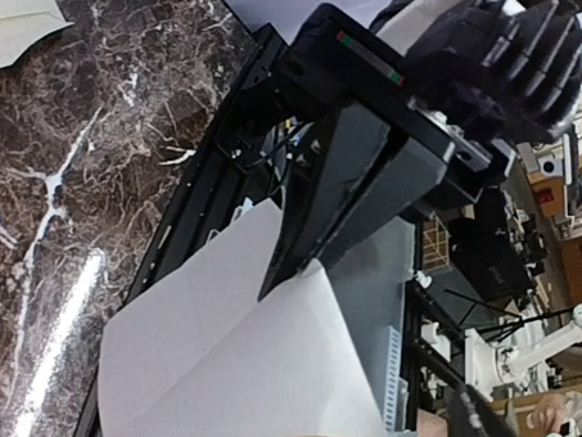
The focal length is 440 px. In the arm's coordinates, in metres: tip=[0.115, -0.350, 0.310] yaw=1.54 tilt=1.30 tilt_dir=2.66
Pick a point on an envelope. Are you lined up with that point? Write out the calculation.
Envelope: at (0, 7)
Spot straight below the gripper: (348, 409)
Gap right in the picture ≈ -0.138 m
Gap up in the picture ≈ 0.299 m
Picture right, in the arm's axes = (cos(yaw), sin(yaw)) = (cos(1.54), sin(1.54)) = (0.031, 1.000)
Picture up, in the arm's axes = (-sin(yaw), cos(yaw)) = (-1.000, 0.031)
Move = gap right · picture right + gap up · picture up = -0.138 · (0.031, 1.000) + 0.299 · (-1.000, 0.031) = (-0.303, -0.129) m
New position = tip + move = (0.115, -0.350) + (-0.303, -0.129) = (-0.188, -0.479) m
Distance to move = √((-0.303)² + (-0.129)²) = 0.329 m
Lined up (within 0.02 m)? 0.329 ≥ 0.02, so no
